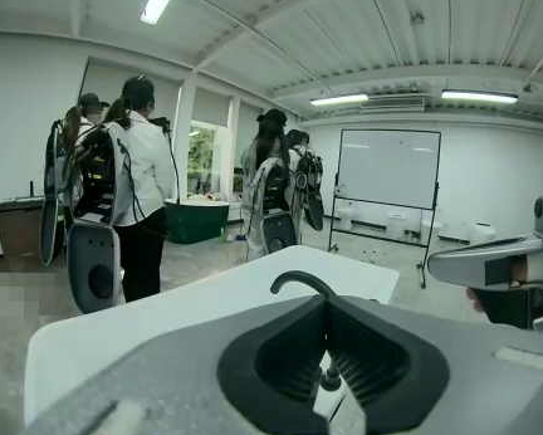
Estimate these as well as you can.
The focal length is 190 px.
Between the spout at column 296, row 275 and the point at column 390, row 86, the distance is 367 centimetres.
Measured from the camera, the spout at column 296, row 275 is 37 centimetres away.
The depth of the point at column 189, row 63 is 239 centimetres.
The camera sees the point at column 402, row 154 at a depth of 166 centimetres.
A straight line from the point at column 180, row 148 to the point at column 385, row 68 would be 334 centimetres long.
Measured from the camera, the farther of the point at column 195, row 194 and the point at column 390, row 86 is the point at column 195, row 194.
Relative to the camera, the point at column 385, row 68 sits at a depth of 196 centimetres.
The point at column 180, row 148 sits 289 centimetres from the camera.
